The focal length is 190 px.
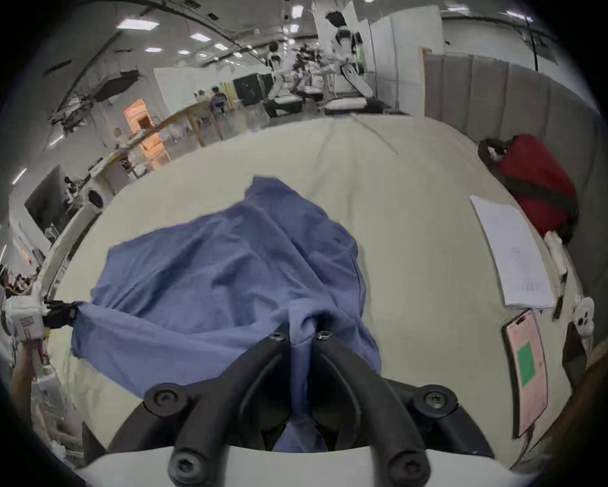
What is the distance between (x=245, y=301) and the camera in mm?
198

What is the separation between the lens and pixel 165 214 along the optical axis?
400 millimetres

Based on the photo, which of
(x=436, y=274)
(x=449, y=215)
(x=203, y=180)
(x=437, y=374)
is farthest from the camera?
(x=203, y=180)

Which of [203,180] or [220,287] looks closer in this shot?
[220,287]

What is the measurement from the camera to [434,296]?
170 millimetres

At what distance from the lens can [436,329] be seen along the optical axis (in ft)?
0.48

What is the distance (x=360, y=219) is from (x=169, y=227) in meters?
0.39

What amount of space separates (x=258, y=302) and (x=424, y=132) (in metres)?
0.72

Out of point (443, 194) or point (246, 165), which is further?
point (246, 165)

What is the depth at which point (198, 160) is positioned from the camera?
2.175 feet

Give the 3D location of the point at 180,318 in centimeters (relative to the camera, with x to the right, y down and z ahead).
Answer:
(-14.6, 8.9, 17.6)

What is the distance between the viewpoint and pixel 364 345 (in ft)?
0.47

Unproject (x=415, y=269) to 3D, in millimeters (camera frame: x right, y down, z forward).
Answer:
(135, 31, 197)

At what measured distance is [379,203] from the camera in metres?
0.28

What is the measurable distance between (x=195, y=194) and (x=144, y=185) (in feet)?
2.17

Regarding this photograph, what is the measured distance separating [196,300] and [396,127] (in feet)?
2.51

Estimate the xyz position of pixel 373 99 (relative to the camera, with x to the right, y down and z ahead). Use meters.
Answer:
(0.843, -1.727, 1.680)

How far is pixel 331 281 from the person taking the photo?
195mm

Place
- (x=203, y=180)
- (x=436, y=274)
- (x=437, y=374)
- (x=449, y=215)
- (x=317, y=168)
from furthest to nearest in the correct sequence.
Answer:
(x=203, y=180) > (x=317, y=168) > (x=449, y=215) > (x=436, y=274) > (x=437, y=374)

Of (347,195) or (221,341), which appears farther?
(347,195)

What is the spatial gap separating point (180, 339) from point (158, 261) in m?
0.19

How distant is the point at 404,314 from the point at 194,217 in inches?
16.15

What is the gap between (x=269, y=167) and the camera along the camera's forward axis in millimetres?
437
